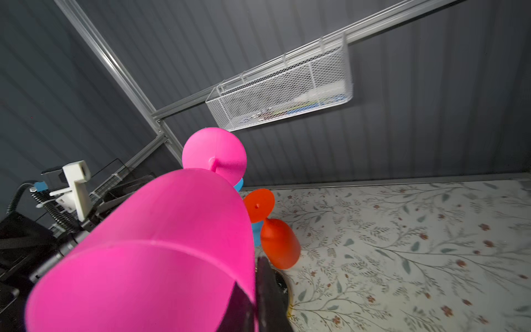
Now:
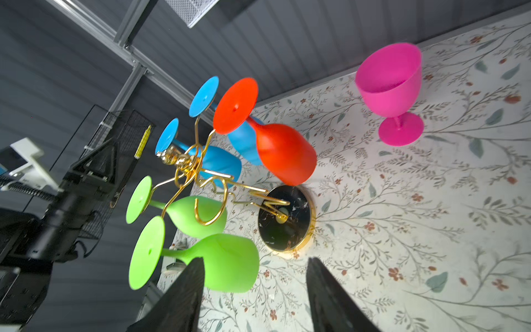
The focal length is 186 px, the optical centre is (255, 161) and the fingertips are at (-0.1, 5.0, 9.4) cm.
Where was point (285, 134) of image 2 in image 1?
[283, 229]
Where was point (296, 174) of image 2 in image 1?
[284, 261]
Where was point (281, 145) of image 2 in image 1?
[279, 237]
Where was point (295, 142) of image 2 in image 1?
[289, 236]
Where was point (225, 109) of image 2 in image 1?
[250, 205]
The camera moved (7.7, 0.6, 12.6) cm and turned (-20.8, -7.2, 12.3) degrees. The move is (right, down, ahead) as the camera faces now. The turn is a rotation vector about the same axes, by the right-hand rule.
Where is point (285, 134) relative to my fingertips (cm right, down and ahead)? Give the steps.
In image 1: (283, 229)
Lens distortion: small
With the camera's turn undone = (283, 229) rotated by (20.8, 7.2, -12.3) degrees = (312, 150)
Parallax in x = 312 - 285 = 27 px
Pixels from centre = 312 - 255 = 57 px
Depth = (focal length * move right - pixels from centre * move ahead) / parallax = (186 * 7.7 - 57 * 12.6) / 27 = (1432.2 - 718.2) / 27 = 714 / 27 = 26.4 cm
Right of the camera ≈ 4.2 cm
Down from the camera ≈ -3.6 cm
From the fingertips = (right, down, depth) - fingertips = (4.2, -3.6, 26.4) - (-0.1, 5.0, 9.4) = (4.3, -8.6, 17.0) cm
Is that point where the fingertips would close? no
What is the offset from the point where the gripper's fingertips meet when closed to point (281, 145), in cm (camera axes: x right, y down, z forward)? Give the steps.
In image 1: (279, 237)
Lens distortion: small
With the camera's turn undone = (279, 237) rotated by (20.8, 7.2, -12.3) degrees = (309, 158)
Parallax in x = 309 - 281 = 28 px
Pixels from centre = 309 - 255 = 54 px
Depth = (focal length * move right - pixels from centre * move ahead) / parallax = (186 * 7.7 - 54 * 12.6) / 28 = (1432.2 - 680.4) / 28 = 751.8 / 28 = 26.8 cm
Right of the camera = (x - centre x) * depth / focal length = (281 - 255) * 26.8 / 186 = 3.7 cm
Down from the camera = (y - centre y) * depth / focal length = (145 - 161) * 26.8 / 186 = -2.3 cm
From the fingertips = (right, down, depth) - fingertips = (3.7, -2.3, 26.8) - (-0.1, 5.0, 9.4) = (3.8, -7.3, 17.4) cm
Is that point where the fingertips would close? no
